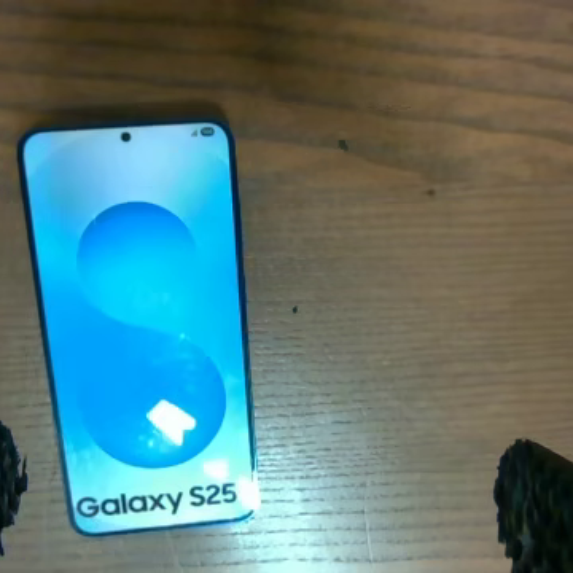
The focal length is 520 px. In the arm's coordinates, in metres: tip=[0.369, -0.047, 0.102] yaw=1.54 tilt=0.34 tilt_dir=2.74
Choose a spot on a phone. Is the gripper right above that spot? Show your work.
Phone: at (129, 185)
Going straight down, the gripper lands at: (220, 337)
Gap right in the picture ≈ -0.034 m
Gap up in the picture ≈ 0.057 m
Picture right, in the arm's axes = (cos(yaw), sin(yaw)) = (cos(1.54), sin(1.54)) = (0.031, 1.000)
Picture up, in the arm's axes = (-sin(yaw), cos(yaw)) = (-1.000, 0.031)
Move = gap right * picture right + gap up * picture up = -0.034 * (0.031, 1.000) + 0.057 * (-1.000, 0.031) = (-0.058, -0.032) m
Target = tip + move = (0.369, -0.047) + (-0.058, -0.032) = (0.311, -0.079) m
Length of the move = sqrt((-0.058)^2 + (-0.032)^2) = 0.066 m
Lined up (within 0.02 m)? 0.066 >= 0.02, so no
